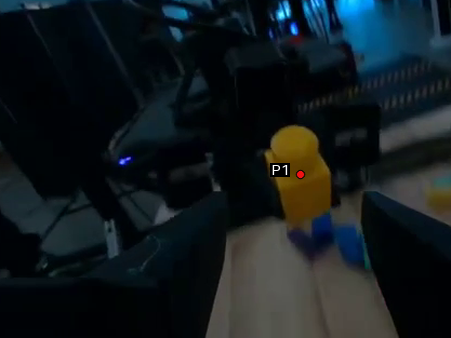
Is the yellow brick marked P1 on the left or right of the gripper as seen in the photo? right
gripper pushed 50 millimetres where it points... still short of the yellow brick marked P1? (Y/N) Y
